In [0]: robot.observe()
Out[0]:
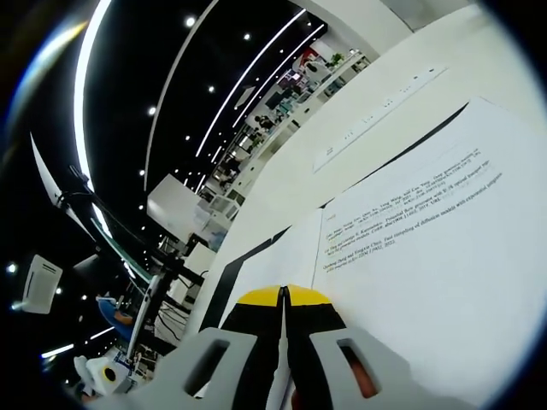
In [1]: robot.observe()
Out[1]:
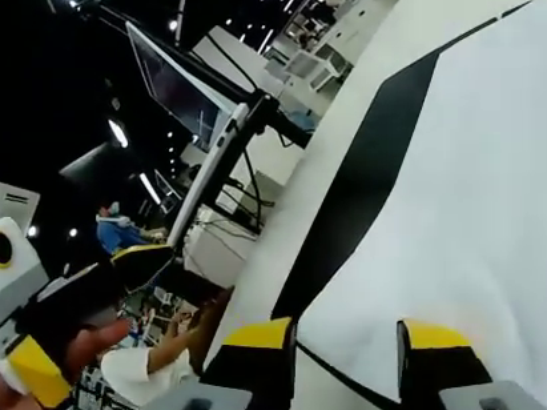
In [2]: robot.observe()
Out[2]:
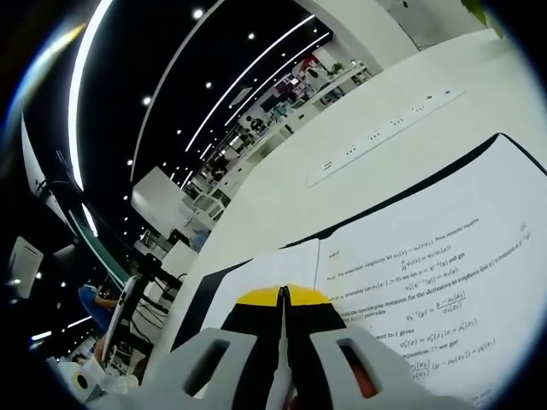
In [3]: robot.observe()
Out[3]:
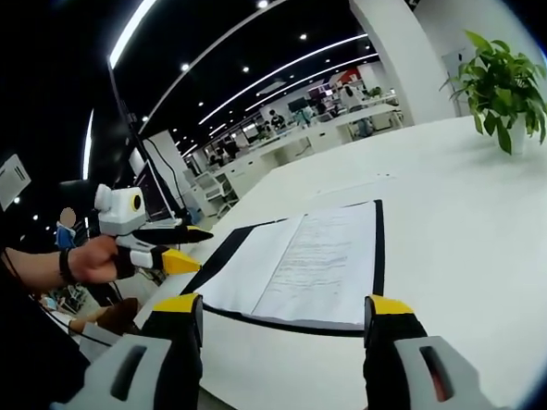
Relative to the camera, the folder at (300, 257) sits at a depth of 36.2 cm.
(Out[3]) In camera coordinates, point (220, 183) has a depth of 335.5 cm.
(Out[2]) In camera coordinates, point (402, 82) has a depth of 30.1 cm.
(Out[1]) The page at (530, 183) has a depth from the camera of 8.0 cm.
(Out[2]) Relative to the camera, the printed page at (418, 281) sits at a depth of 7.4 cm.
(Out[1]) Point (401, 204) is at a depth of 16.4 cm.
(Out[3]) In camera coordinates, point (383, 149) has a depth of 70.5 cm.
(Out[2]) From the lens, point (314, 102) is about 191.1 cm away.
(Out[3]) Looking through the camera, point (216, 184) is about 338.0 cm away.
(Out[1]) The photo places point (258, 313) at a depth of 28.9 cm.
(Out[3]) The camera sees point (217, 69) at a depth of 349.6 cm.
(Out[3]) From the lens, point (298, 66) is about 531.1 cm away.
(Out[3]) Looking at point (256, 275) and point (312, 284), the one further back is point (256, 275).
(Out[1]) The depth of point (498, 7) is 16.1 cm.
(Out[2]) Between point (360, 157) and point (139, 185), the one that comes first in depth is point (360, 157).
